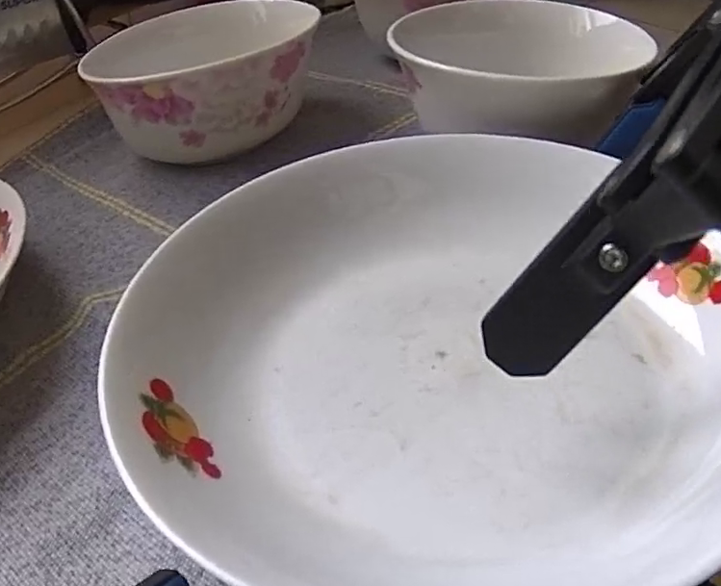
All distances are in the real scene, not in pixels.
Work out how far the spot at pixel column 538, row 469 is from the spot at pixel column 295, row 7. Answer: 259 millimetres
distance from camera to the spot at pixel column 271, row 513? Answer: 155 millimetres
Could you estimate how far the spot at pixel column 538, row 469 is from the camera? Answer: 165 millimetres
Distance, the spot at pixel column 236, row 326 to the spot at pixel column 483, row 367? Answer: 72 millimetres
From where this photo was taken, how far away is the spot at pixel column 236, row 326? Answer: 206 millimetres
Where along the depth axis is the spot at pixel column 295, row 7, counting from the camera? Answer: 332 millimetres
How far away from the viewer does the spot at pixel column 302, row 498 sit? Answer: 164 millimetres
